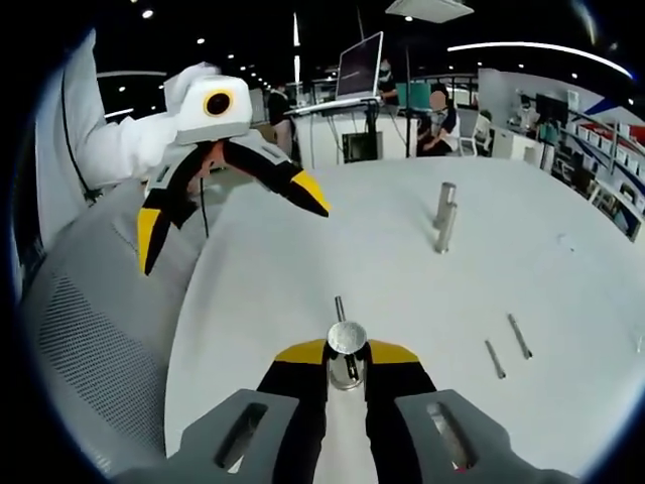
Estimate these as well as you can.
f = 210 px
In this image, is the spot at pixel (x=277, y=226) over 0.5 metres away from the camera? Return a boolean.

False

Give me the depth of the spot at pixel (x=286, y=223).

0.32 metres

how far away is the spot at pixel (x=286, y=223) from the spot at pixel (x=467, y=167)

0.51 metres

